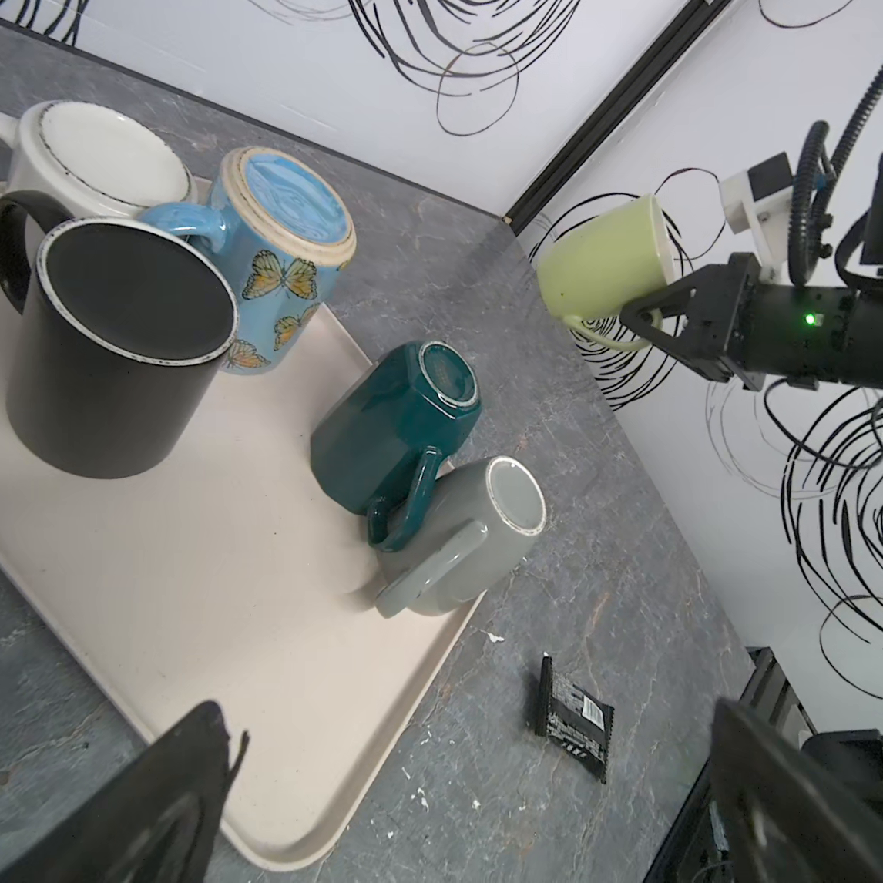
Operator: Tap the butterfly mug seen at (274, 226) on its side farthest from the glossy grey ceramic mug seen at (475, 538). Does it scoot left or right as the camera sees it?
Robot: Right.
Operator: Scanning the photo from right to left, which object comes up first: the butterfly mug seen at (274, 226) or the glossy grey ceramic mug seen at (475, 538)?
Robot: The glossy grey ceramic mug.
Operator: If this image were projected onto a thin screen and watched from behind the screen, would the green mug seen at (609, 264) appear to the right or left of the teal mug seen at (408, 412)?
Robot: Left.
Operator: If I widen the canvas only on the side where the black mug seen at (125, 303) lies relative to the gripper, do I extend the right or left edge?
Robot: Left.
Operator: Seen from the camera, would moving leftward make the gripper's sideways miss of the green mug seen at (609, 264) worse?
Robot: Yes.
